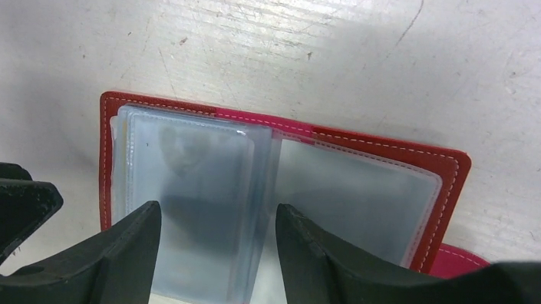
Query: How far are the pincers' tips from the red cover near (446, 161)?
A: 45 mm B: 96 mm C: 206 mm D: 21 mm
Result: B
